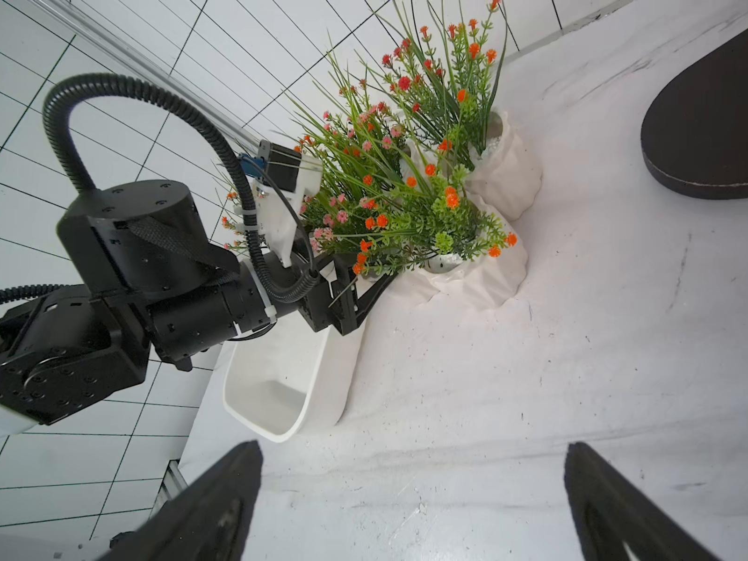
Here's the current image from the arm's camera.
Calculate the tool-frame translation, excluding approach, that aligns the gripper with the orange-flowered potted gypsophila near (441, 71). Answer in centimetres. right by 2.3, then up by 11.7
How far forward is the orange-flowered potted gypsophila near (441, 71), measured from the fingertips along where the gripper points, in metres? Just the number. 0.253
